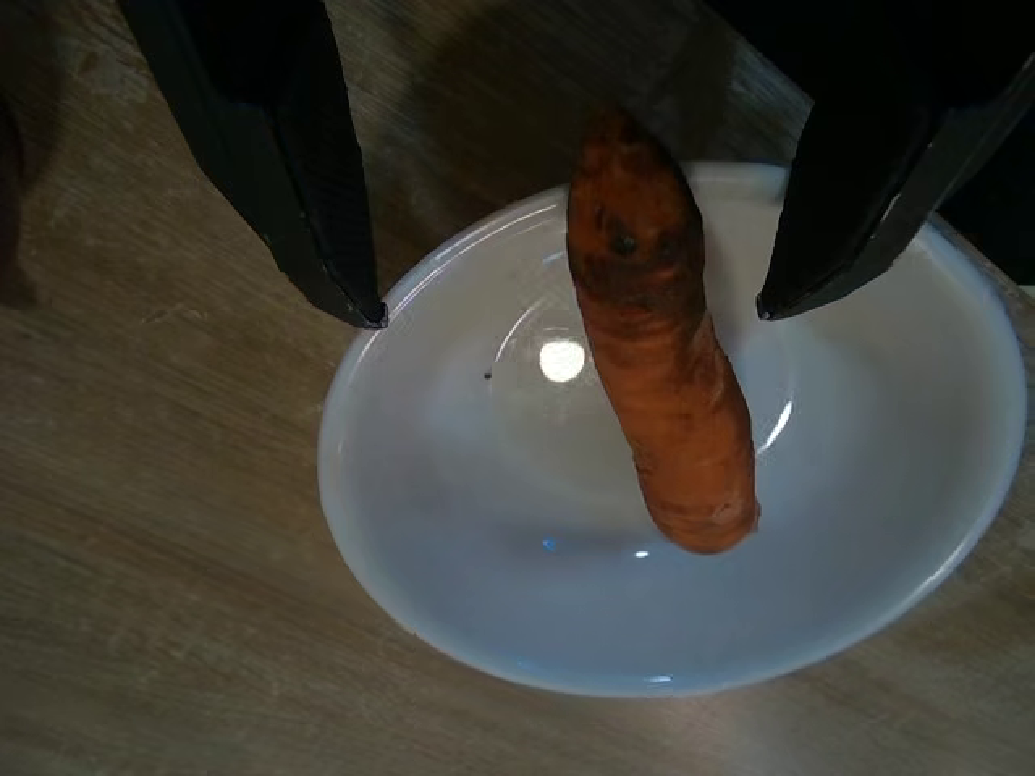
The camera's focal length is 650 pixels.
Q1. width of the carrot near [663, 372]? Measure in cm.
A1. 2.2 cm

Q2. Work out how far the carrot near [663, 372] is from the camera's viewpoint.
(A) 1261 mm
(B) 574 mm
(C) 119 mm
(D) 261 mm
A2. C

